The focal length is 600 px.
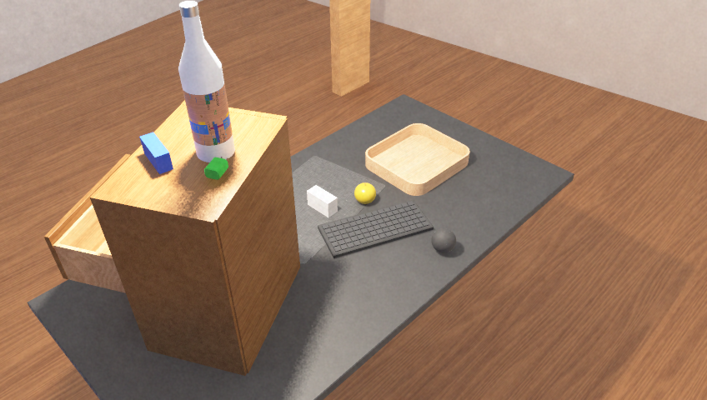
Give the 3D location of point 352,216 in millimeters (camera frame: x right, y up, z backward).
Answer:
(-4, -47, -1710)

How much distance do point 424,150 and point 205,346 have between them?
3.305ft

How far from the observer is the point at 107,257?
1.230 metres

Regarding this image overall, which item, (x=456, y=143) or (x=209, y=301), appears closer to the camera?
(x=209, y=301)

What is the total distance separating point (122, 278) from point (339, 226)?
2.083 ft

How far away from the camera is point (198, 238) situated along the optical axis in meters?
1.067

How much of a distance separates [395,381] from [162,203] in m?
1.462

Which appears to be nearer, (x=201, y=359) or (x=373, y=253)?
(x=201, y=359)

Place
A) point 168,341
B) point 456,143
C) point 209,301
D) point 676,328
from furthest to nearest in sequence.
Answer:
1. point 676,328
2. point 456,143
3. point 168,341
4. point 209,301

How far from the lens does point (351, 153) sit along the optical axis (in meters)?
1.971

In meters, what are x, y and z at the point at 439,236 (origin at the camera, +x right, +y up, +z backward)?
(0.229, -0.096, -1.578)

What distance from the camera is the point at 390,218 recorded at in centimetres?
169.7

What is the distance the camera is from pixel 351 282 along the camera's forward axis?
60.50 inches

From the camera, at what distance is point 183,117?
50.71 inches

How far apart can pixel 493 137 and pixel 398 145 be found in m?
0.329

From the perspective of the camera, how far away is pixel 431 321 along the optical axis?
8.121ft

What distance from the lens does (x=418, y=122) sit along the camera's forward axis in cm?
211.7

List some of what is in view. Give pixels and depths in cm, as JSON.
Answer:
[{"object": "block", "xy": [156, 152], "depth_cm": 111.8}, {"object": "bottle", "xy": [204, 90], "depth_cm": 106.0}, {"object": "keyboard", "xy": [373, 228], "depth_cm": 167.0}, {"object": "tray", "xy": [417, 158], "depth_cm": 194.3}]
